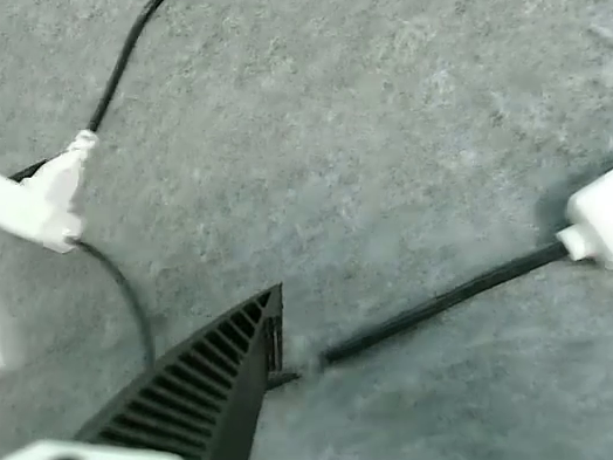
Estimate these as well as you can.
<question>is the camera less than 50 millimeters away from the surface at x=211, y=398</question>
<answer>No</answer>
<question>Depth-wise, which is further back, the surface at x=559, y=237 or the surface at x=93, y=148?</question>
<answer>The surface at x=93, y=148</answer>
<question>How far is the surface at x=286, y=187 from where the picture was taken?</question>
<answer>225 millimeters</answer>
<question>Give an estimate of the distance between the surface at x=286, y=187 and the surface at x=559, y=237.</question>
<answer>107 millimeters</answer>
